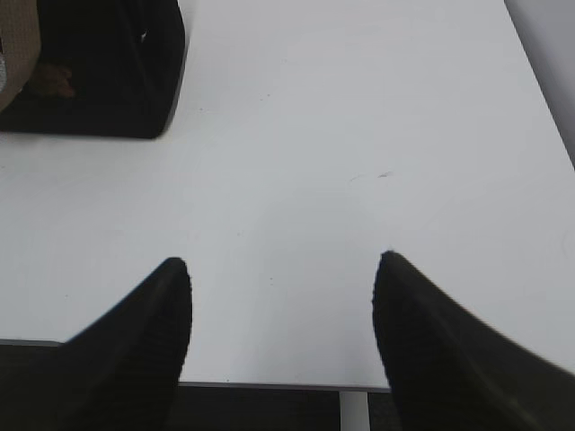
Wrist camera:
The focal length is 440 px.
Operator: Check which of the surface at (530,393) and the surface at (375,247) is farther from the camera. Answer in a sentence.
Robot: It would be the surface at (375,247).
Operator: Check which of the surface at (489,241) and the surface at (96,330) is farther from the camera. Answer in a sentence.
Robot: It would be the surface at (489,241).
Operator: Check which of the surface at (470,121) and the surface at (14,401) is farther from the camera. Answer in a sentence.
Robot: It would be the surface at (470,121).
